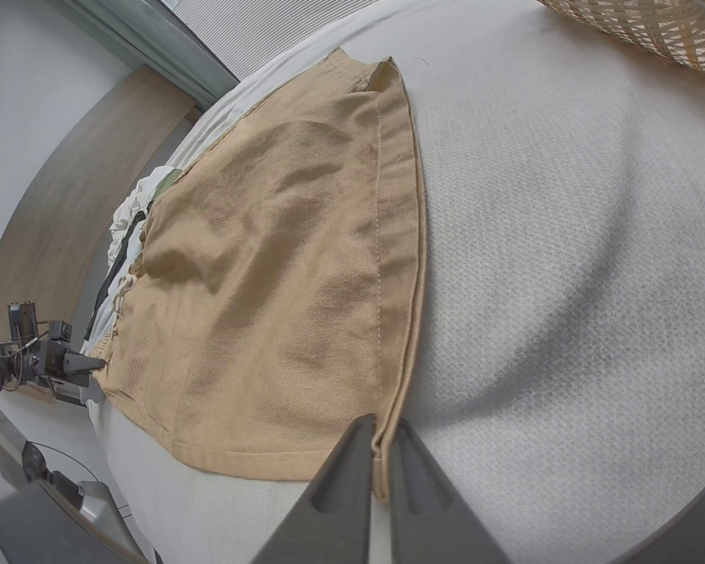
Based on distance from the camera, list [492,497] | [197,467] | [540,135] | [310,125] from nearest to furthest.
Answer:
1. [492,497]
2. [540,135]
3. [197,467]
4. [310,125]

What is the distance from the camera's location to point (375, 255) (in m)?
0.099

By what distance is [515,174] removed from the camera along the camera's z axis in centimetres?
7.7

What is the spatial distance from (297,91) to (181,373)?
1.011ft

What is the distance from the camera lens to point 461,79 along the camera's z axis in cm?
12.1

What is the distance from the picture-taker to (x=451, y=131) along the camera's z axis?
10.4cm

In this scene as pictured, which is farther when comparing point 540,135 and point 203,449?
point 203,449

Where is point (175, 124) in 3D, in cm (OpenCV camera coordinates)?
(-90.0, -78.2, 97.2)

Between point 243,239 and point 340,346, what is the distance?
0.344ft

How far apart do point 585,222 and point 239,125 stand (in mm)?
375

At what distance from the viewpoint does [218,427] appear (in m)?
0.108

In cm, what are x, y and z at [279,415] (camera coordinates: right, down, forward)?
(-3.2, 5.6, 9.5)

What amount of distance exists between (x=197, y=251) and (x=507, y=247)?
0.672 feet

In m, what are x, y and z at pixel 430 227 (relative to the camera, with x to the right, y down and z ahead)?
(0.030, -0.021, 0.090)

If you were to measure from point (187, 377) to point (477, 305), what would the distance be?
0.168 meters

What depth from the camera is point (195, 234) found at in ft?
0.609

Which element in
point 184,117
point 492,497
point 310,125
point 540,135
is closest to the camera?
point 492,497

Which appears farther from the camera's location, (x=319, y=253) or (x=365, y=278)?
(x=319, y=253)

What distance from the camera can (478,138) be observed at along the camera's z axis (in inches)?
3.67

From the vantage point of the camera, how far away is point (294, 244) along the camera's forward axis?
0.133 meters

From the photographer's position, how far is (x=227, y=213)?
0.559 ft

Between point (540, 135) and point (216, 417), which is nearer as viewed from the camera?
point (540, 135)
